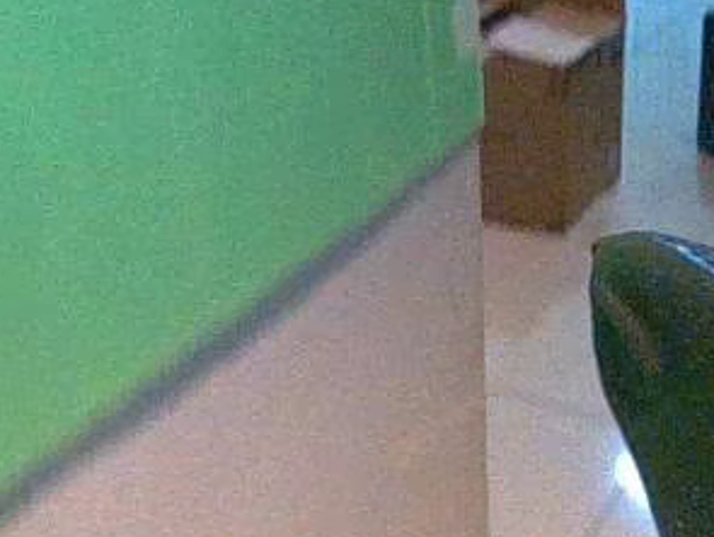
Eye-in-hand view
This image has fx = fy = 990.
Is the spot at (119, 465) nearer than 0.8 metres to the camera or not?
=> yes
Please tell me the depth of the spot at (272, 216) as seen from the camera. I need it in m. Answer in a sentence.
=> It's 0.510 metres away.
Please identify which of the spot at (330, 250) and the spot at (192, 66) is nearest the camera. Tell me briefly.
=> Closer: the spot at (192, 66)
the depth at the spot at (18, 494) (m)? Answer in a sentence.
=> The camera is 0.406 metres from the spot at (18, 494).
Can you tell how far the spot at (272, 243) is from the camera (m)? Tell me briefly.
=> Around 0.515 metres.
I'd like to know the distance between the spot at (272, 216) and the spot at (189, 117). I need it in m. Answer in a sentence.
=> It comes to 0.088 metres.
